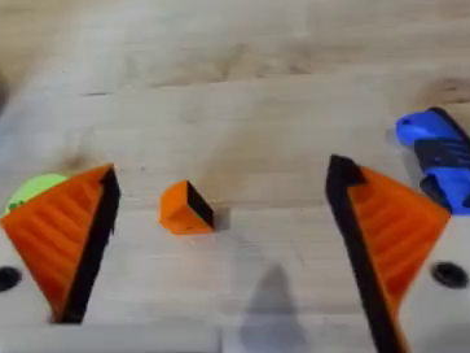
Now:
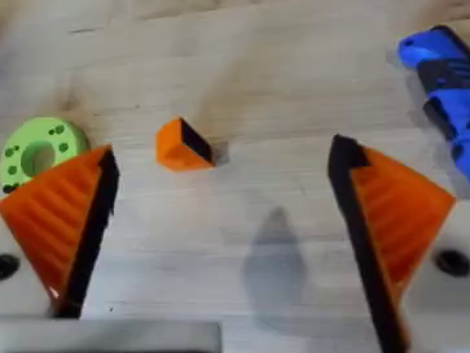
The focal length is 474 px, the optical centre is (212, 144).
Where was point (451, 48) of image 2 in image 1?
[446, 129]
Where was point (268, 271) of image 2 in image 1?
[265, 342]
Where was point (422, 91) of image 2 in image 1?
[419, 168]
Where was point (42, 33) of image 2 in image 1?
[55, 94]
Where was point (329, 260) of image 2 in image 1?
[328, 333]
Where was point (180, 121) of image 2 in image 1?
[186, 183]
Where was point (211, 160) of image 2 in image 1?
[213, 225]
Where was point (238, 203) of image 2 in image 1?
[238, 269]
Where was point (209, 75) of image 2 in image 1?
[214, 143]
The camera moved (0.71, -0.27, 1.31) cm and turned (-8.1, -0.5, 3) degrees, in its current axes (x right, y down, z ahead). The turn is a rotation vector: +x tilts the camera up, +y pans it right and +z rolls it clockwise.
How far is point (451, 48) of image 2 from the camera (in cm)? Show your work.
In image 1: (446, 129)
Lens distortion: small
Without the rotation = (446, 129) rotated by (8.1, 0.5, -3) degrees = (452, 48)
Parallax in x = 452 - 451 = 1 px, too small to triangulate
Depth: about 37.8 cm
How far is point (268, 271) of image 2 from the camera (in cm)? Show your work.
In image 1: (265, 342)
Lens distortion: small
Without the rotation = (265, 342) rotated by (8.1, 0.5, -3) degrees = (275, 264)
Parallax in x = 275 - 268 = 7 px, too small to triangulate
Depth: about 39.7 cm
